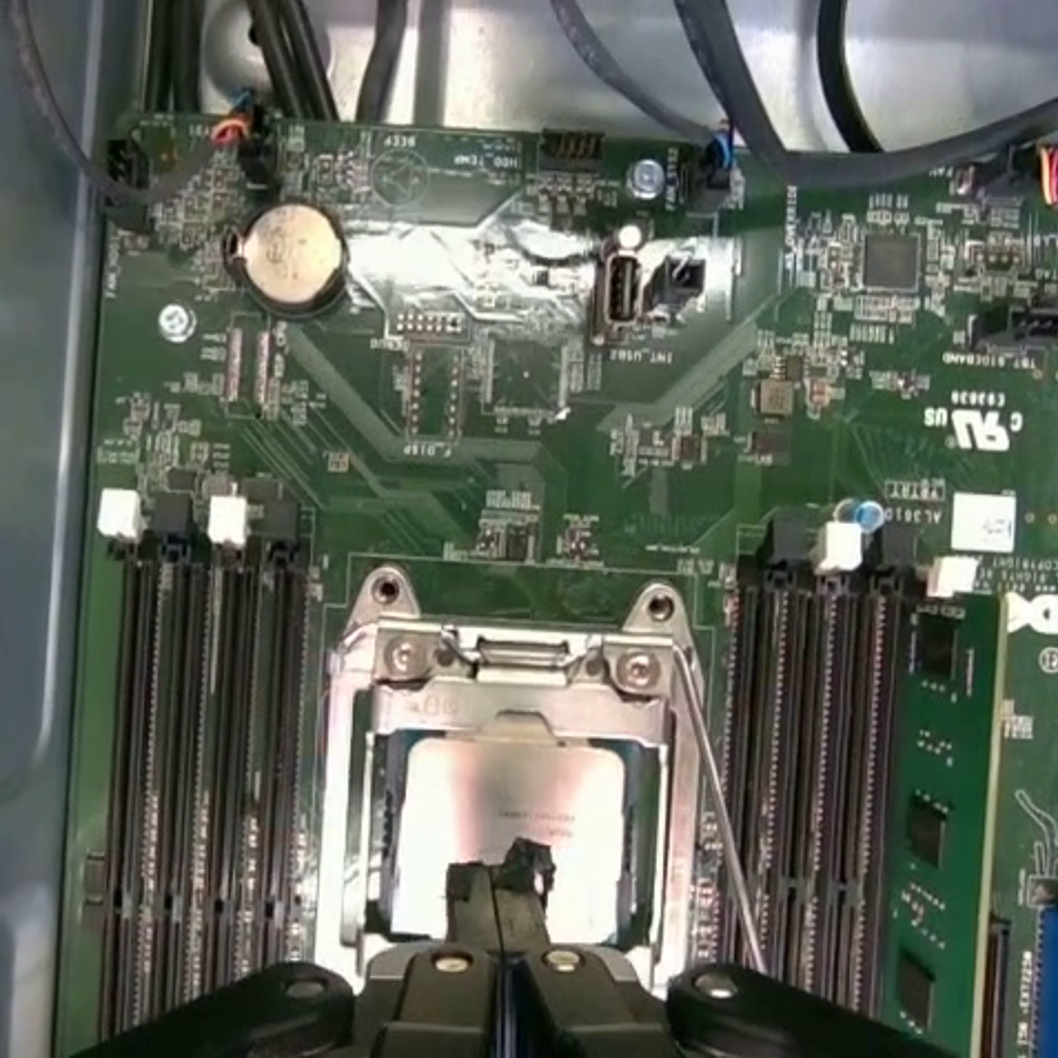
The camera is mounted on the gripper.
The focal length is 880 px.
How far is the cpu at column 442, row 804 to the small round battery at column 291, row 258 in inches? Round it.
4 inches
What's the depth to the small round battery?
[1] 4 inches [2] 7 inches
2
